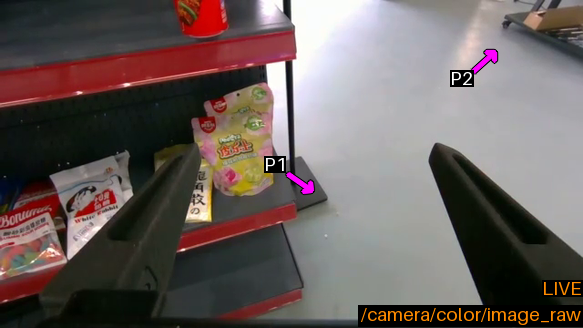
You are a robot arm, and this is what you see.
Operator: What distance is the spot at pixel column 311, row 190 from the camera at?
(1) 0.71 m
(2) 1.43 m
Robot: (2)
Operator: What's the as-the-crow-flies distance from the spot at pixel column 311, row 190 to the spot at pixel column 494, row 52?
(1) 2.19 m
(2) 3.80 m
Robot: (1)
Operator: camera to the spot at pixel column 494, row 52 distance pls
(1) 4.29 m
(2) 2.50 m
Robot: (2)
